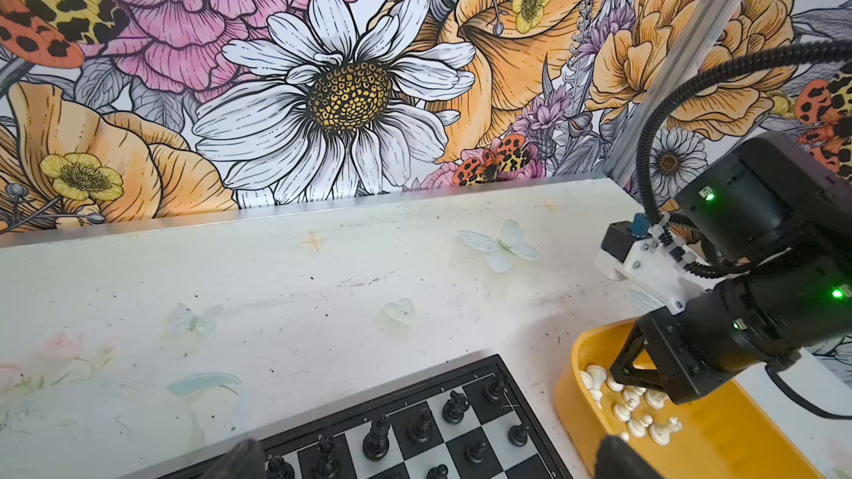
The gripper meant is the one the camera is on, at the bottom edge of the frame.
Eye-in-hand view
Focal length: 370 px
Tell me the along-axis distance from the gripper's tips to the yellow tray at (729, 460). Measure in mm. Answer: Roughly 160 millimetres ahead of the tips.
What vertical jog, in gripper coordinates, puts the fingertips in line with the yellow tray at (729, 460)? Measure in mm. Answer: It's 229 millimetres down in the gripper's frame.
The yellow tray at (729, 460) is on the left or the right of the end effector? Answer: Pretty sure it's right.
